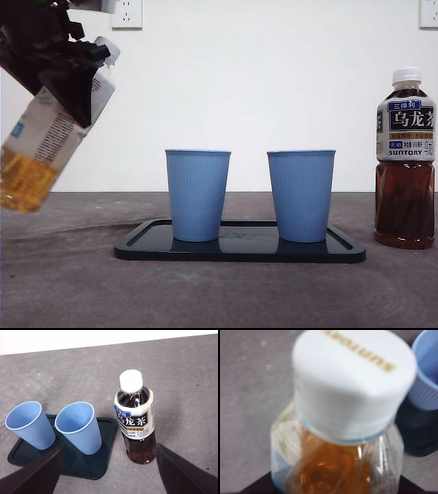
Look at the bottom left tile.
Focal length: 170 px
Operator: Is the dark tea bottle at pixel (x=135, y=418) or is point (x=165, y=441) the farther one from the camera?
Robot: Point (x=165, y=441) sits farther back.
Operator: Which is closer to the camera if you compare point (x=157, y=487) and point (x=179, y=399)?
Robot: The closer one is point (x=157, y=487).
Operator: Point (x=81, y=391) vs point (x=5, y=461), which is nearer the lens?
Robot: That's point (x=5, y=461).
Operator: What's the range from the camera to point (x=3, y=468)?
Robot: Roughly 41.7 centimeters from the viewpoint.
